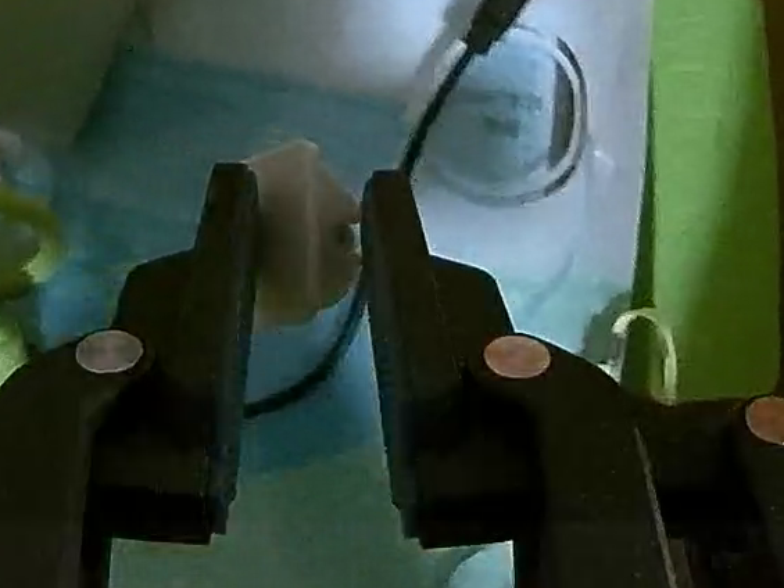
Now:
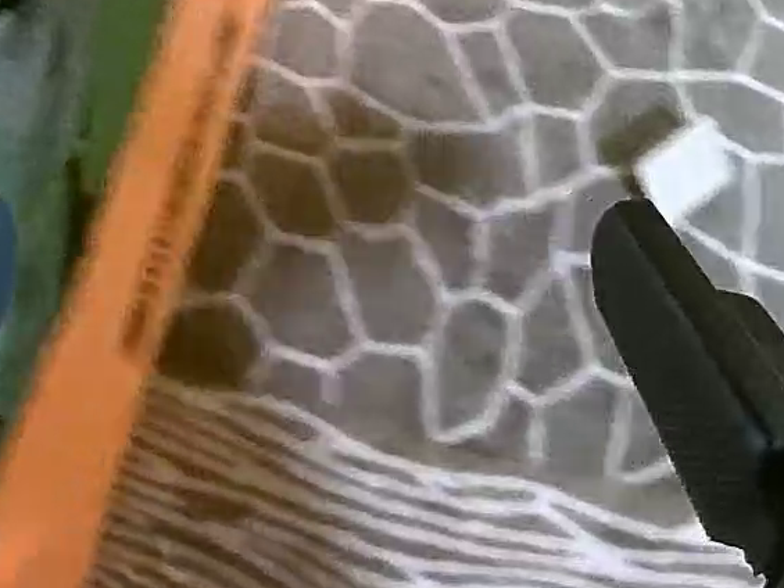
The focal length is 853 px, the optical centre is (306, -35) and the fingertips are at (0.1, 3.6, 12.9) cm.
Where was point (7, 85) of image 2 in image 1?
[481, 179]
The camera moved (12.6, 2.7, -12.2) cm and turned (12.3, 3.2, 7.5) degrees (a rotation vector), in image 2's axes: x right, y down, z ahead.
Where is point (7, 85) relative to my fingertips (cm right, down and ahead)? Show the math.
Match in image 1: (481, 179)
Lens distortion: large, but it has little effect on this depth
Corrected for the turn = (481, 179) rotated by (-12.3, -3.2, -7.5) degrees = (484, 360)
Disparity in x = 484 − 7 = 477 px
Pixels from centre = 484 − 306 = 178 px
Depth = (focal length × move right − pixels from centre × move ahead) / disparity = (853 × 12.6 − 178 × (-12.2)) / 477 = (10747.8 − (-2171.6)) / 477 = 12919.4 / 477 = 27.1 cm
Right of the camera ≈ -9.9 cm
Down from the camera ≈ 4.0 cm
Offset = (right, down, depth) − fingertips = (-9.9, 4.0, 27.1) − (0.1, 3.6, 12.9) = (-10.0, 0.4, 14.2) cm
If I closed now, would that point be between the fingertips? no
